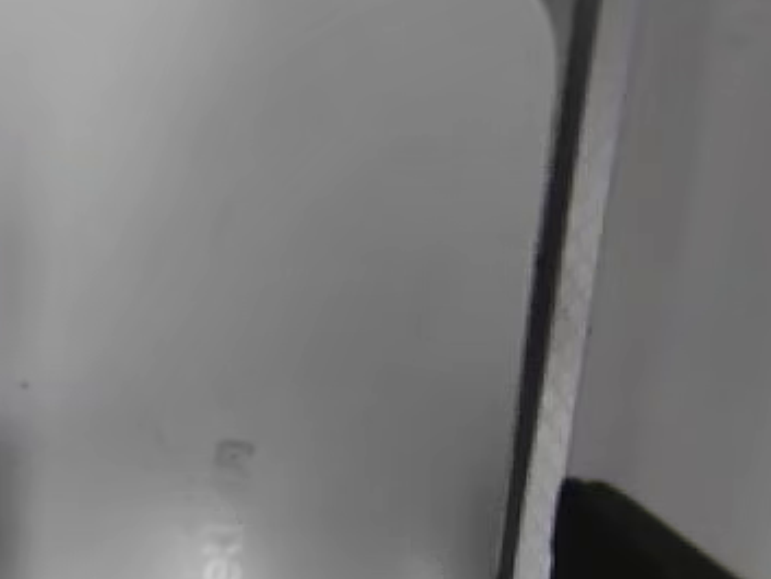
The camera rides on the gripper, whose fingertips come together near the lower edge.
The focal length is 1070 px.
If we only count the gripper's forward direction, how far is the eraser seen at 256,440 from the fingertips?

0.9 cm.

